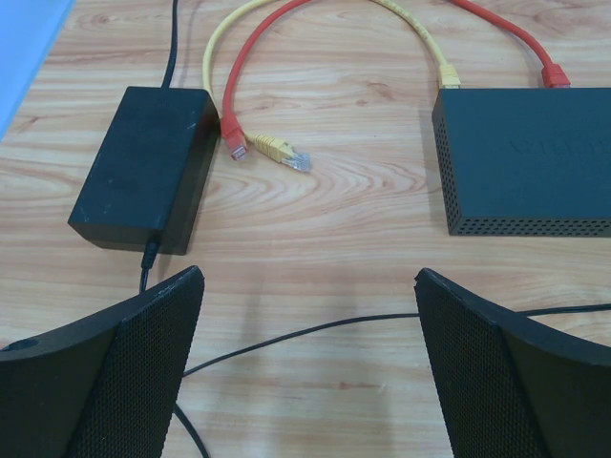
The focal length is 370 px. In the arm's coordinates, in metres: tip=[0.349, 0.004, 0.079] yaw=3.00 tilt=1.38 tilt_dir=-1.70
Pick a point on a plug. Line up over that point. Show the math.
Plug: at (554, 74)
Where the gripper would land: (318, 326)
Offset right in the picture ≈ 0.171 m
Offset up in the picture ≈ 0.171 m
Picture right, in the arm's axes = (cos(yaw), sin(yaw)) = (cos(3.00), sin(3.00)) = (-0.990, 0.141)
Picture up, in the arm's axes = (-sin(yaw), cos(yaw)) = (-0.141, -0.990)
Move = offset right × picture right + offset up × picture up = 0.171 × (-0.990, 0.141) + 0.171 × (-0.141, -0.990) = (-0.193, -0.145) m
Goal = tip + move = (0.349, 0.004) + (-0.193, -0.145) = (0.156, -0.141) m
Distance to move = √((-0.193)² + (-0.145)²) = 0.241 m
Lined up to begin with (within 0.02 m)? 0.241 ≥ 0.02, so no
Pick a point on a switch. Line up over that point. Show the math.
Switch: at (535, 162)
Where the gripper would land: (318, 326)
Offset right in the picture ≈ 0.129 m
Offset up in the picture ≈ 0.087 m
Picture right, in the arm's axes = (cos(yaw), sin(yaw)) = (cos(3.00), sin(3.00)) = (-0.990, 0.141)
Picture up, in the arm's axes = (-sin(yaw), cos(yaw)) = (-0.141, -0.990)
Move = offset right × picture right + offset up × picture up = 0.129 × (-0.990, 0.141) + 0.087 × (-0.141, -0.990) = (-0.140, -0.068) m
Goal = tip + move = (0.349, 0.004) + (-0.140, -0.068) = (0.209, -0.064) m
Distance to move = √((-0.140)² + (-0.068)²) = 0.156 m
Lined up to begin with (within 0.02 m)? 0.156 ≥ 0.02, so no
